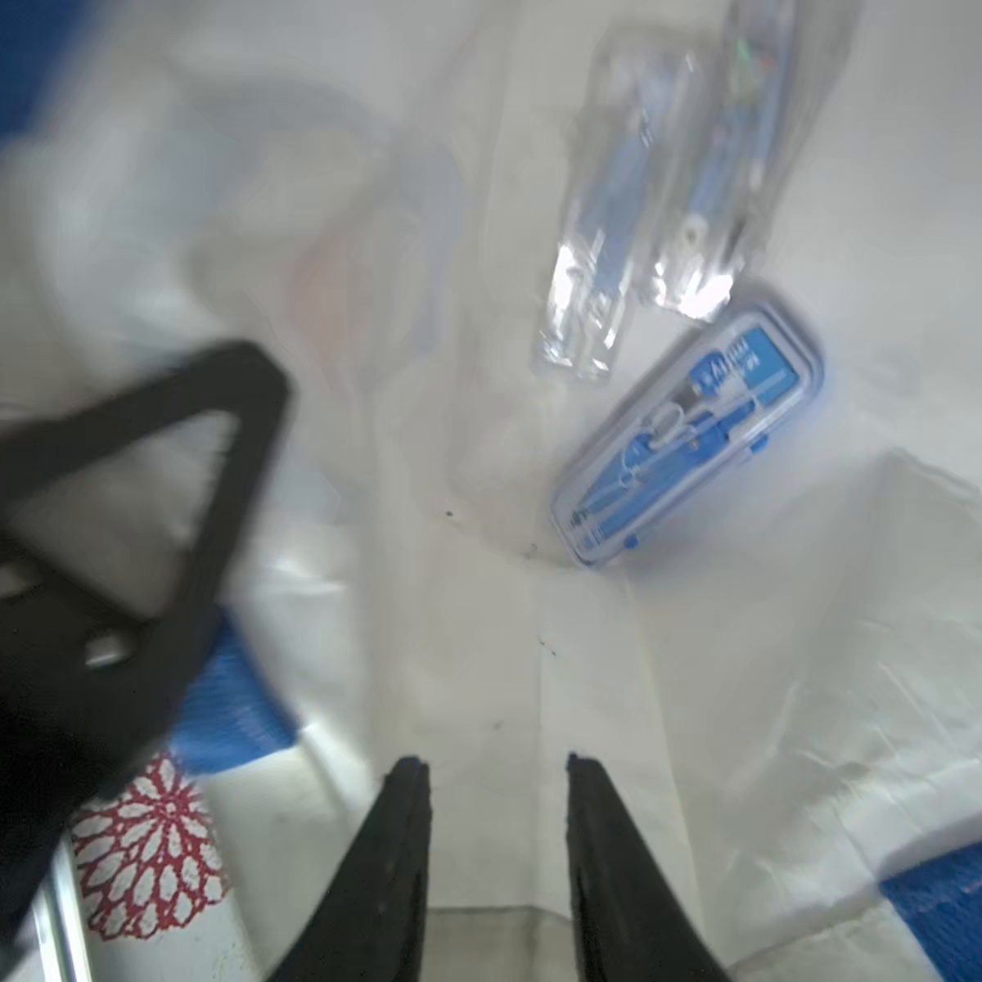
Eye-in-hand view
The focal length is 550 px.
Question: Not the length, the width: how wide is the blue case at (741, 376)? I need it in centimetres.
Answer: approximately 5.0cm

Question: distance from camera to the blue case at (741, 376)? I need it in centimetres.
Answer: approximately 23.3cm

